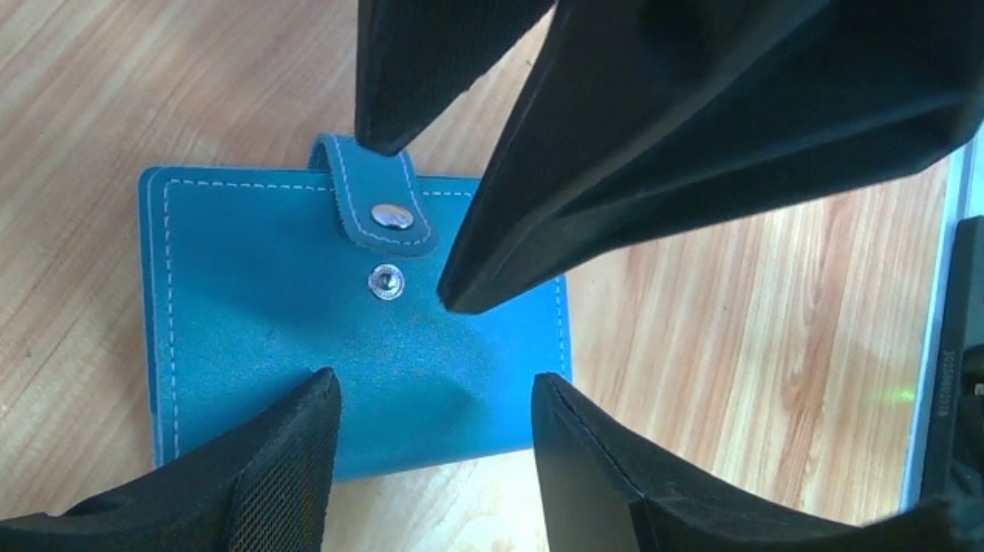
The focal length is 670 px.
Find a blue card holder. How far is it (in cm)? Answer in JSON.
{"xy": [282, 248], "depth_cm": 15.0}
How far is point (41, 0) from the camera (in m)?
0.16
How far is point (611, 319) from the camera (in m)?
0.22
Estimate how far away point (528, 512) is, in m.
0.19
